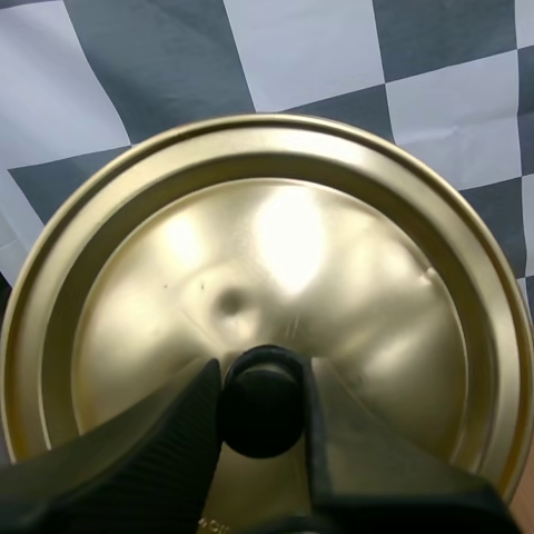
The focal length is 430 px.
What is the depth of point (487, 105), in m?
0.52
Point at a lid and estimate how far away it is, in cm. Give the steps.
Pixel: (236, 234)
Edge pixels: (20, 277), (525, 317)
Apparent size = √((525 − 20)² + (317 − 277)²) = 507 px
Actual size ≈ 16.6 cm
Distance = focal length × actual size / apparent size = 430 × 16.6 / 507 = 14.1 cm
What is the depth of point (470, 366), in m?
0.15
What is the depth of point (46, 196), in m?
0.52
